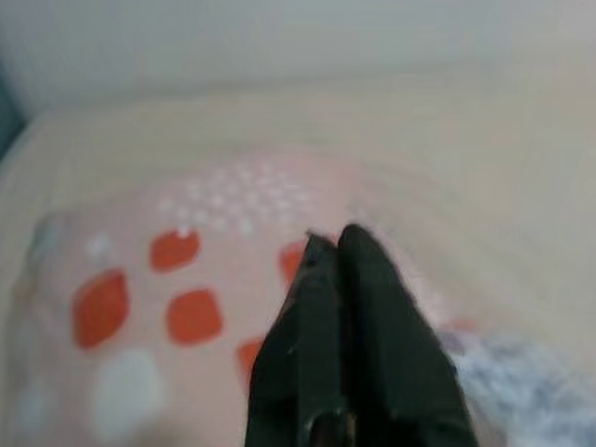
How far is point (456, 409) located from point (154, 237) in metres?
0.354

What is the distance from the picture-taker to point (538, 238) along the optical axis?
0.590 m

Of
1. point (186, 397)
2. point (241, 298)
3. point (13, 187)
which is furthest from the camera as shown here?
point (13, 187)

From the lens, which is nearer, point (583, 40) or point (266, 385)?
point (266, 385)

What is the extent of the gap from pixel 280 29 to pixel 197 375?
65.0 centimetres

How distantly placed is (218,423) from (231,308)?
7.9 cm

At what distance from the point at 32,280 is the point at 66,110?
19.34 inches

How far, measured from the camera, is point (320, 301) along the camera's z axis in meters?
0.076

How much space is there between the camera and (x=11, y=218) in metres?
0.622

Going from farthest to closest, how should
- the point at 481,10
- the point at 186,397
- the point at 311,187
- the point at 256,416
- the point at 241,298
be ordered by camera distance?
1. the point at 481,10
2. the point at 311,187
3. the point at 241,298
4. the point at 186,397
5. the point at 256,416

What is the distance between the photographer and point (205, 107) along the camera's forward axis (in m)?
0.807

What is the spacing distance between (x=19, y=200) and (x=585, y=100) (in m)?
0.911

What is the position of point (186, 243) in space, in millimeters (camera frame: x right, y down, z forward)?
(-87, 16, 379)

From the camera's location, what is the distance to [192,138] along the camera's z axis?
747 mm

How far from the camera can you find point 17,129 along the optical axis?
780 millimetres

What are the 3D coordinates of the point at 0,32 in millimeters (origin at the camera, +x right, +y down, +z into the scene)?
(-467, -300, 738)

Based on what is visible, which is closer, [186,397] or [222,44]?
[186,397]

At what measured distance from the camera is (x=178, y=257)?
1.207ft

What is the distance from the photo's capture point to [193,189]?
0.436 m

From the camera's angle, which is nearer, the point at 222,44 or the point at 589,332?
the point at 589,332

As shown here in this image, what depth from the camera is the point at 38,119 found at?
801 mm

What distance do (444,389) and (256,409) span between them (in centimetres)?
2.5

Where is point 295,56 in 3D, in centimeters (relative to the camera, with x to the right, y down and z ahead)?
(-0.4, -28.8, 82.6)
